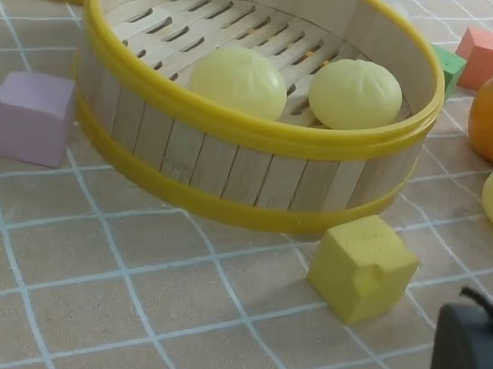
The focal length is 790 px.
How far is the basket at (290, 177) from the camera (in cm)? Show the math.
Actual size ≈ 19.3 cm
Opposite edges: (87, 34), (420, 145)
Size in pixels = √((420 − 87)² + (145 − 34)²) = 351 px
Depth = focal length × actual size / size in pixels = 790 × 19.3 / 351 = 43.4 cm
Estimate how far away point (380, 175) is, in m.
0.43
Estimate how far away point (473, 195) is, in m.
0.51
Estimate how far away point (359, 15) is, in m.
0.55
